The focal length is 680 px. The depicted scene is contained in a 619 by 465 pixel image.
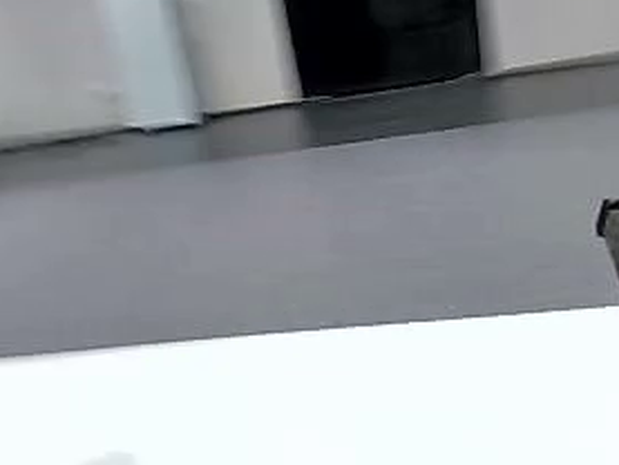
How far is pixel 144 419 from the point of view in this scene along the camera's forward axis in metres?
0.371

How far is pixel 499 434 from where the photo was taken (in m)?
0.324

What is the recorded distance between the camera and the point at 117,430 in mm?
366

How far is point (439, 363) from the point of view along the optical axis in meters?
0.386

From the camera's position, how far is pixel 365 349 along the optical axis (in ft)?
1.341

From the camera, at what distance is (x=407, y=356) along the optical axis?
39.5 cm

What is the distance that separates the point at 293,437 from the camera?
13.43 inches
